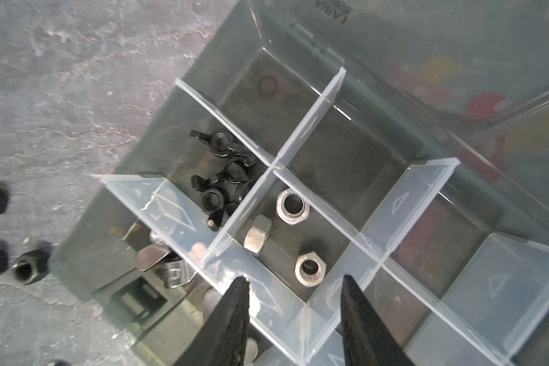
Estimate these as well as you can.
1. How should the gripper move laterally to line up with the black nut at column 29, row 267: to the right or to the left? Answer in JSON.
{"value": "left"}
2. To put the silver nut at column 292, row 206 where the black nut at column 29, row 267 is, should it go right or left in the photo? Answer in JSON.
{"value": "left"}
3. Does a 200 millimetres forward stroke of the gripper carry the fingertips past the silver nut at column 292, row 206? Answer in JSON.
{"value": true}
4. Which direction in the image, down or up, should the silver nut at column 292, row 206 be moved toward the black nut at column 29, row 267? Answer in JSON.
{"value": "down"}
